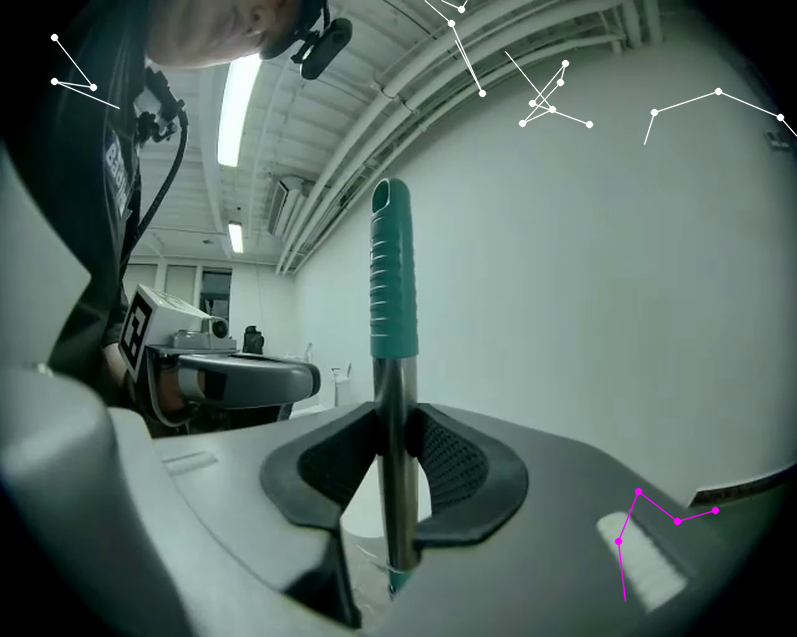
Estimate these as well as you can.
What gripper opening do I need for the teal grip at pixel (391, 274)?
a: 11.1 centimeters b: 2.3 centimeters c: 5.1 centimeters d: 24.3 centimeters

b

